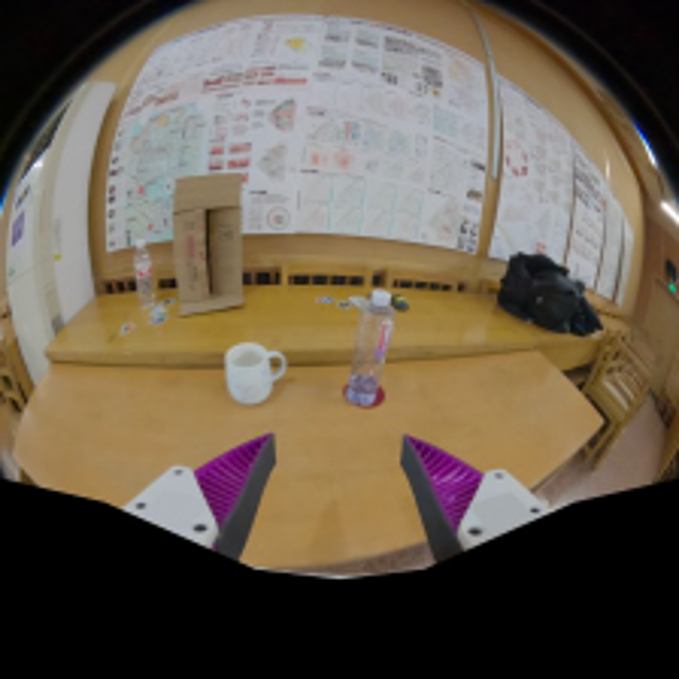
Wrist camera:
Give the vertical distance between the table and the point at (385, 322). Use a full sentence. The point at (385, 322) is 7.8 inches above the table.
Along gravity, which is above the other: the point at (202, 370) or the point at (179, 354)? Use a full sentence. The one that's higher is the point at (179, 354).
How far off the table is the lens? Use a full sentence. The camera is 15.3 inches above the table.
